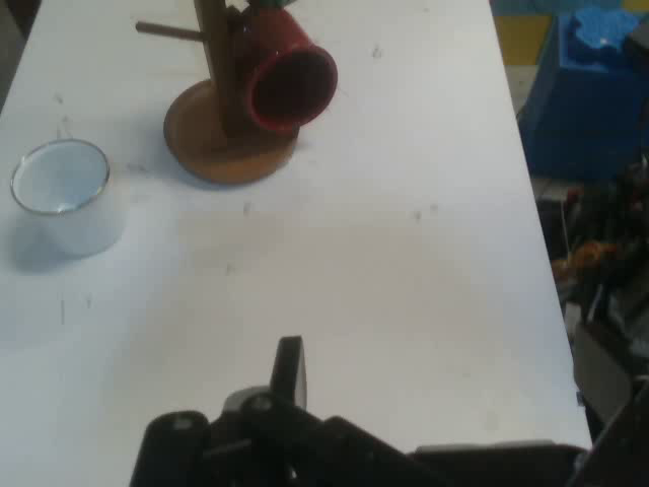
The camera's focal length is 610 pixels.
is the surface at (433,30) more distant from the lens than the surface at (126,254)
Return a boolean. true
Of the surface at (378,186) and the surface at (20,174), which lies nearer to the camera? the surface at (20,174)
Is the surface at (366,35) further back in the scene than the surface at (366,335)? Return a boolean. true
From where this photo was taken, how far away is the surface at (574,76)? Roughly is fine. 1146 mm
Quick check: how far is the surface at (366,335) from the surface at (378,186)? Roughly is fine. 174 mm
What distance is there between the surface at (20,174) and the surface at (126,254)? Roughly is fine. 120 mm
